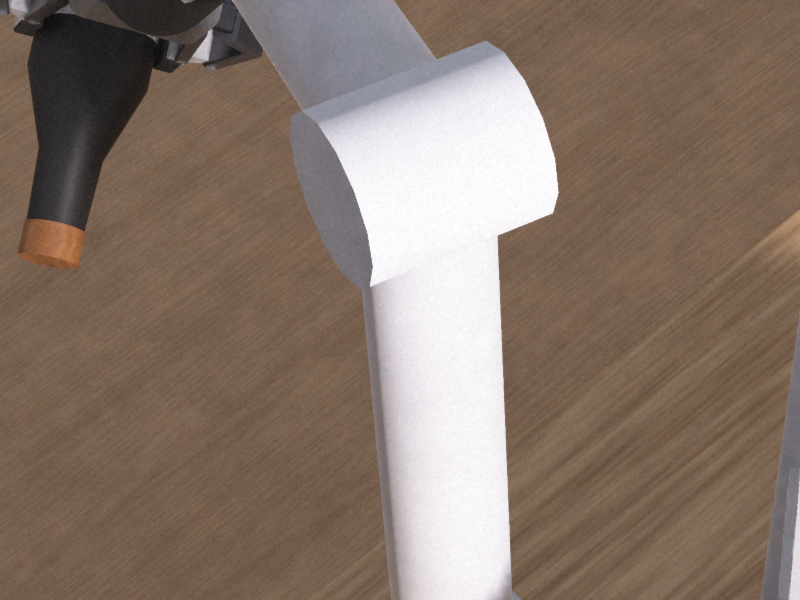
From the lens, the spot at [19, 149] is about 2.50 metres away.
The estimated distance from the bottle near [77, 124] to the spot at [672, 421] is 0.33 metres.
The z-distance from the camera to the bottle near [77, 124] is 1.36 metres.
Given the spot at [450, 377] and the spot at [98, 123], the farther one from the lens is the spot at [98, 123].
From the lens, the spot at [672, 421] is about 1.41 metres away.
The z-distance from the camera to the spot at [798, 535] is 1.03 metres.
